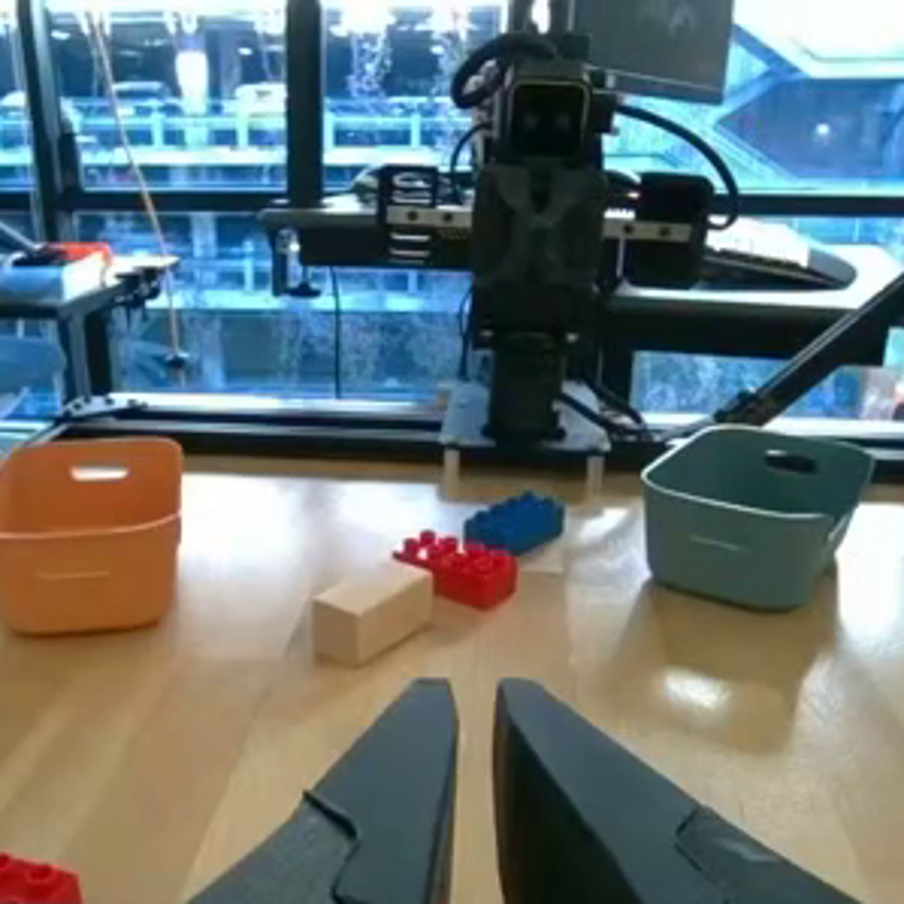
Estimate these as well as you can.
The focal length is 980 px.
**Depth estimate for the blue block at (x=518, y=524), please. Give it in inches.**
Approx. 23.9 in

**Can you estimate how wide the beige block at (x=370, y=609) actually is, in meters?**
Approx. 0.038 m

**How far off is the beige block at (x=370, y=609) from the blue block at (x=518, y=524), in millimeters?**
Approx. 166 mm

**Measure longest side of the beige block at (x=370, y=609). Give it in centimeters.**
Approx. 6.9 cm

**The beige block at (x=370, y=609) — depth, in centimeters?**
Approx. 47.5 cm

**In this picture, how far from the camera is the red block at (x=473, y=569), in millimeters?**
Approx. 541 mm

